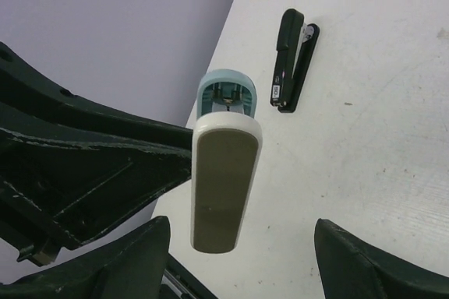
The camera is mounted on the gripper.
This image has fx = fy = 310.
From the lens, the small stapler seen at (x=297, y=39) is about 46.6 cm away.
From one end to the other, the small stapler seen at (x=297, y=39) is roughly 14.6 cm.
